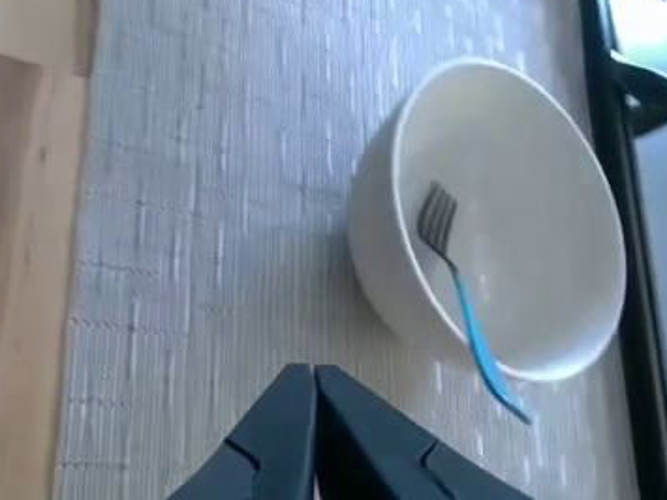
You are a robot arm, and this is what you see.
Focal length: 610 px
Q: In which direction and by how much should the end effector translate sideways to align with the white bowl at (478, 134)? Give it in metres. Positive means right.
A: 0.10
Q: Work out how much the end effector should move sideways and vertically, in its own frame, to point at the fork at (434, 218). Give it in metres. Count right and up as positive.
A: 0.09, -0.03
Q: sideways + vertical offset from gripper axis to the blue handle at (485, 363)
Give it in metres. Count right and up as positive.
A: 0.08, -0.06
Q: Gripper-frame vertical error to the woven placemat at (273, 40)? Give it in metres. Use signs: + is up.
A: 0.06
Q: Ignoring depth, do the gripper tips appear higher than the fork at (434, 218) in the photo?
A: no
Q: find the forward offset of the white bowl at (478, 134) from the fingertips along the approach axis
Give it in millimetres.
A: 236
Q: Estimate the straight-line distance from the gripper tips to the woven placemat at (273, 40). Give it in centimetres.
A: 26
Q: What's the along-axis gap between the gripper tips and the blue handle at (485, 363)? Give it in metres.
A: 0.12
